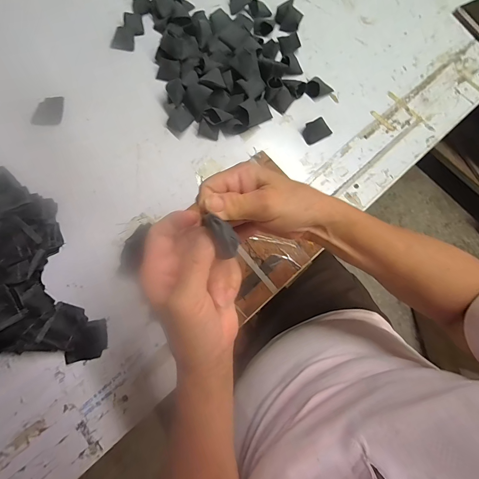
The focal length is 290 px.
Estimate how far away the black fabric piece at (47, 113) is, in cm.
49.6
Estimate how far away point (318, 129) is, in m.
0.475
